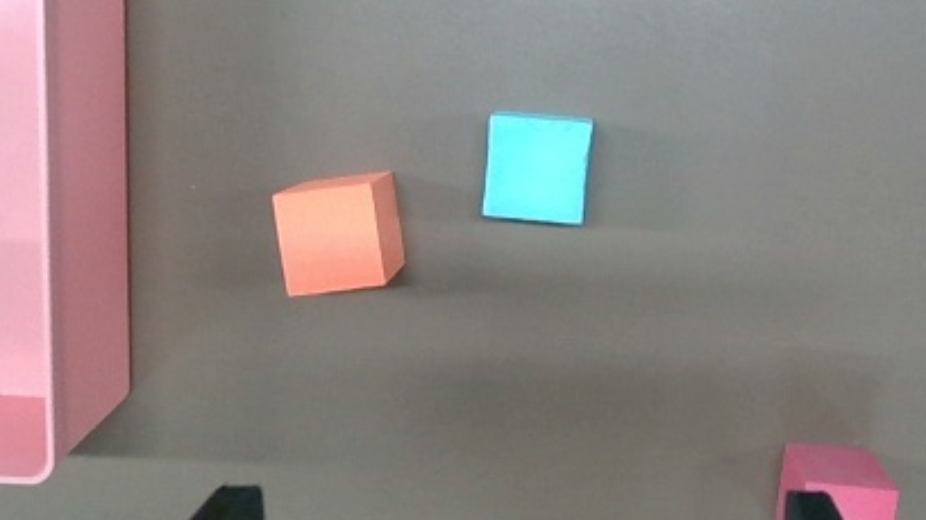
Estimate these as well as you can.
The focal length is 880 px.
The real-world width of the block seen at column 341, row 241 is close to seven centimetres.
